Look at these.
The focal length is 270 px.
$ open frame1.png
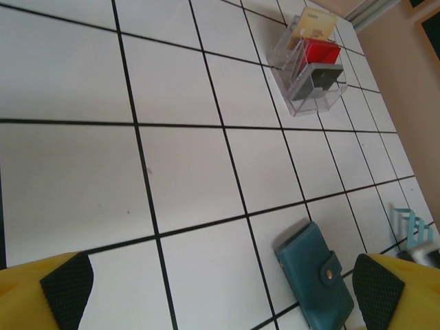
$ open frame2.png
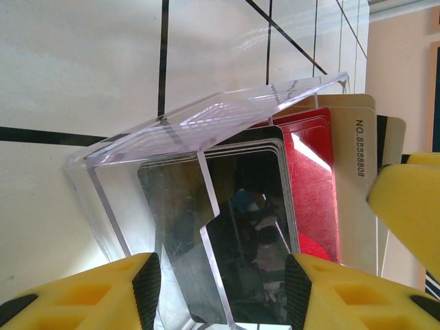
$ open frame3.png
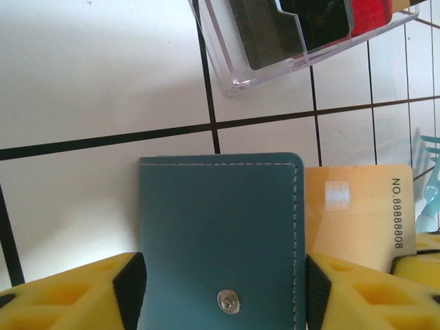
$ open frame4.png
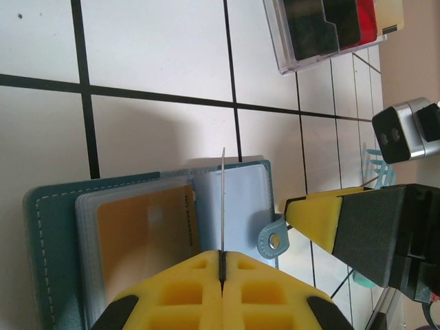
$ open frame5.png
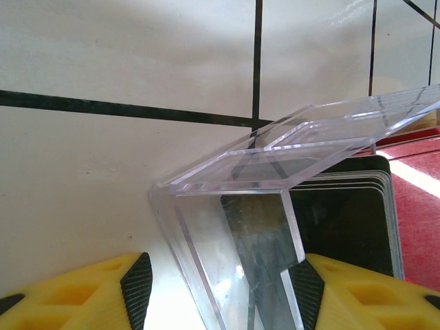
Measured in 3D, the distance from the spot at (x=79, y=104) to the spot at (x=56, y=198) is 2.8 cm.
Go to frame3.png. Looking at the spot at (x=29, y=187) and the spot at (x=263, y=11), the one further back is the spot at (x=263, y=11).
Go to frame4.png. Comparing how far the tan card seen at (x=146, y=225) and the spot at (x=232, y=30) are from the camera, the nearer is the tan card seen at (x=146, y=225).
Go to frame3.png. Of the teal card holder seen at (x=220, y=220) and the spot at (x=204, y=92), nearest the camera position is the teal card holder seen at (x=220, y=220).
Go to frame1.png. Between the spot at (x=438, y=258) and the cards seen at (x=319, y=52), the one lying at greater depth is the cards seen at (x=319, y=52).
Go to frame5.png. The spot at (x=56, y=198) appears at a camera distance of 7.9 cm.
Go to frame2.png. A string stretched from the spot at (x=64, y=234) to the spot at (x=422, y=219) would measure 10.8 cm.
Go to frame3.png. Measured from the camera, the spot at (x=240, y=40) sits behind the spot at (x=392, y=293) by 9.6 cm.
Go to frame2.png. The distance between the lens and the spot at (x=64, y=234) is 9.2 cm.
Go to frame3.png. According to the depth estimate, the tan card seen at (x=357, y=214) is 9.4 cm from the camera.
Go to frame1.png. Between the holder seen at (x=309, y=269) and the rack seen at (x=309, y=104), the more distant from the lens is the rack.
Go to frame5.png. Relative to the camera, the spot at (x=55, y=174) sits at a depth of 7.8 cm.
